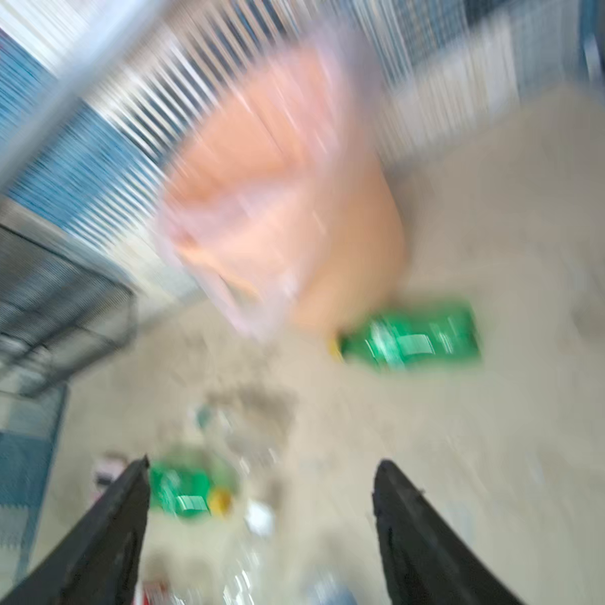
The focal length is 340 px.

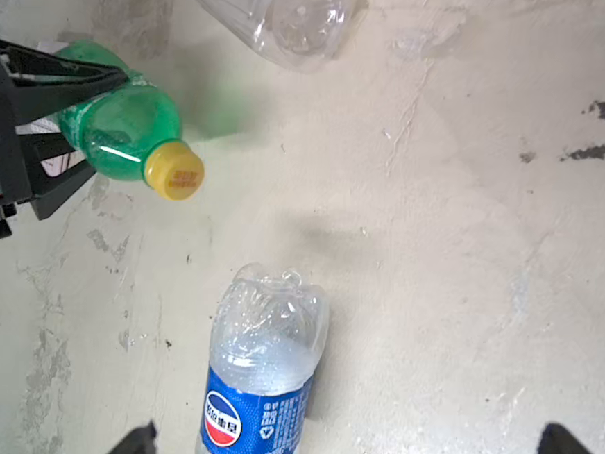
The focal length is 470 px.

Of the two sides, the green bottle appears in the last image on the left.
